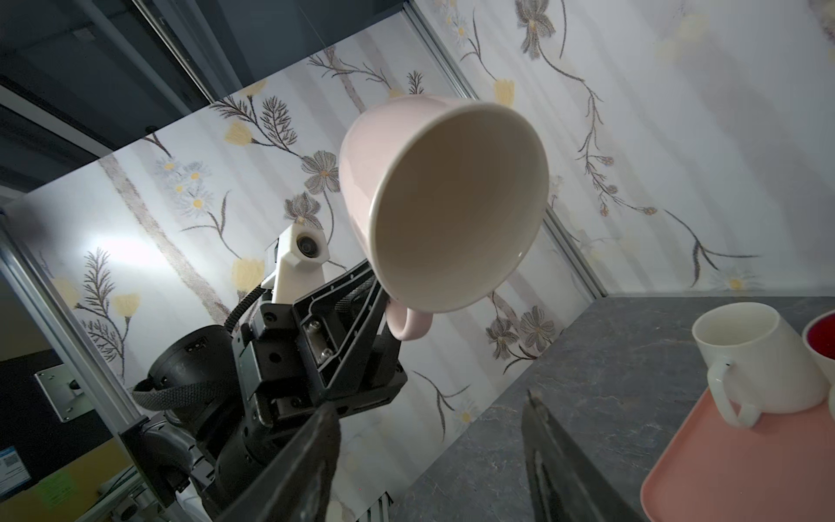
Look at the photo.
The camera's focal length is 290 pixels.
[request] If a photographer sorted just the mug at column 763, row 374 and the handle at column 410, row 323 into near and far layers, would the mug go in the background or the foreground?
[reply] the background
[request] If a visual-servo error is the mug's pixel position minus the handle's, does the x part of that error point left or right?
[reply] right
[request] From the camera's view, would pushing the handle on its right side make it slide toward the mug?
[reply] no
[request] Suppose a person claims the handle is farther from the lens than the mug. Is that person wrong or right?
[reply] wrong
